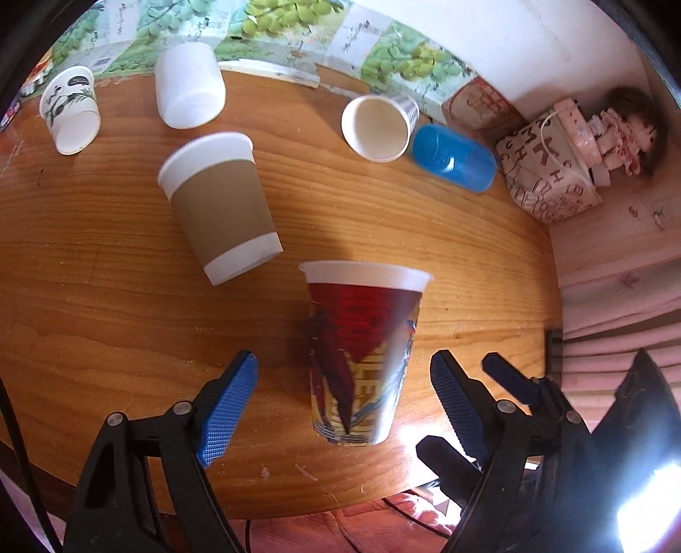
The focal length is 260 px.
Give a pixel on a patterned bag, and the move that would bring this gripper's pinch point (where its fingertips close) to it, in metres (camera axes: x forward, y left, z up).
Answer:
(549, 170), offset (0.177, -0.354, 0.228)

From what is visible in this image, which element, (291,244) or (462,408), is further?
(291,244)

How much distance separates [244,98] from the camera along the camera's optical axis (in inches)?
8.41

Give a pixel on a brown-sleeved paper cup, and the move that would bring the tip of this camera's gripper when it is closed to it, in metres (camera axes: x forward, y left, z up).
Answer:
[219, 204], offset (0.002, 0.068, 0.080)

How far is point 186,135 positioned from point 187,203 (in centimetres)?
11.8

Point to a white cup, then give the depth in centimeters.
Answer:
(187,85), 14.1 centimeters

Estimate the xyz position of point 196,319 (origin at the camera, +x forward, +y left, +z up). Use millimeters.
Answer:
(167, 104, -25)

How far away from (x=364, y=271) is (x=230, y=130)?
0.636 ft

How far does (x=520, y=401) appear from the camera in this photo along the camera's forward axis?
15.0cm

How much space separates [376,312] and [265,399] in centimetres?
11.1

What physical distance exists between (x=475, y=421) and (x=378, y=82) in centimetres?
42.2

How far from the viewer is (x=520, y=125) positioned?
1.164 feet

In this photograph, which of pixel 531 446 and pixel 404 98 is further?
pixel 404 98

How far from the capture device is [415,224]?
0.880ft

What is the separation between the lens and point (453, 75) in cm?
28.5

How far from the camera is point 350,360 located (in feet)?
0.461

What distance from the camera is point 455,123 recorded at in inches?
14.23

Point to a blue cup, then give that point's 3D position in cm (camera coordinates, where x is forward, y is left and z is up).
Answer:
(456, 158), at (26.3, -13.6, 14.9)

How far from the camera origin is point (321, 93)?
10.07 inches

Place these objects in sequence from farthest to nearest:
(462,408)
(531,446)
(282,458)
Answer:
(282,458) > (462,408) > (531,446)

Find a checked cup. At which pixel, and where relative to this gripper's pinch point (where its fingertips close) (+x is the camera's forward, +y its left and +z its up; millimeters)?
(379,128), offset (100, -39, 193)

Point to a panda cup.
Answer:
[70,111]

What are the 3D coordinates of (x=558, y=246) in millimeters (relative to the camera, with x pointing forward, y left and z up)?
(443, -498, 87)
